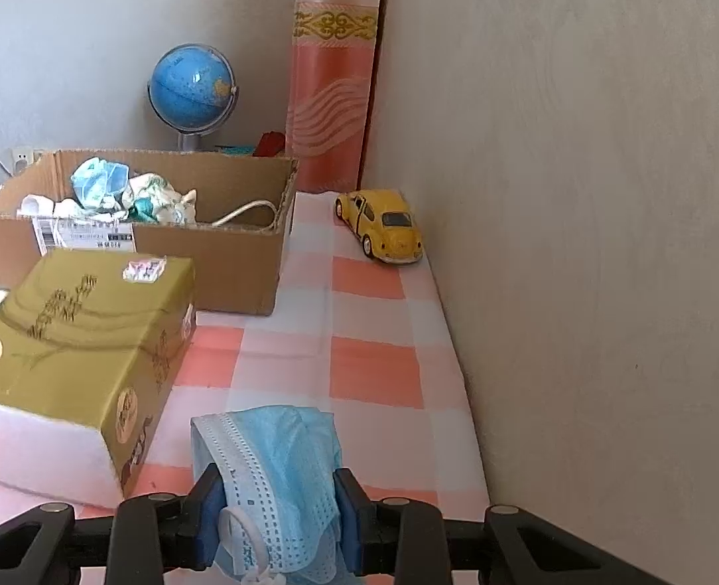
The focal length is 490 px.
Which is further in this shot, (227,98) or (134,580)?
(227,98)

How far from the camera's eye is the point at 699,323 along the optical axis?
0.125 metres

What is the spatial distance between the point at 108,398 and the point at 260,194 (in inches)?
10.67

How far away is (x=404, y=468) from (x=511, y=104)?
0.221 m

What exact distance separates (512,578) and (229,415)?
9.3cm

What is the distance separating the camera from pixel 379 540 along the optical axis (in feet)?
0.299

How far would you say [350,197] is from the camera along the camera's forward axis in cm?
46.1

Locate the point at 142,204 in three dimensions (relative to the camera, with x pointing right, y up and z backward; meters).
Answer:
(-0.151, 0.066, -0.325)

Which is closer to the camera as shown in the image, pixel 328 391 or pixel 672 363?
pixel 672 363

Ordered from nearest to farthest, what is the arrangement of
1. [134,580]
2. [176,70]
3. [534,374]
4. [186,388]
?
[134,580] < [534,374] < [186,388] < [176,70]

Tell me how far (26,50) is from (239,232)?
4.240 ft

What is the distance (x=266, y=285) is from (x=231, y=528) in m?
0.217

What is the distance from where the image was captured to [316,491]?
4.62 inches

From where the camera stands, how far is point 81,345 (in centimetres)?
19.0

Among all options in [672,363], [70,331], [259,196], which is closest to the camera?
[672,363]

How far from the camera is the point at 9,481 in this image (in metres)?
0.177

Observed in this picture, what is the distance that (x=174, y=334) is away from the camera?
24.8 cm

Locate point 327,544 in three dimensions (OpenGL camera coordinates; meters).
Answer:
(-0.007, -0.062, -0.110)

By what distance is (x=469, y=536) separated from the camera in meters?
0.084

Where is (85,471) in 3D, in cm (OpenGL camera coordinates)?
(-11.1, -7.1, -16.9)

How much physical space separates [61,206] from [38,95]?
44.71 inches

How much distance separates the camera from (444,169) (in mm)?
414

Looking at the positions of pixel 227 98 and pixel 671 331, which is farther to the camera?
pixel 227 98
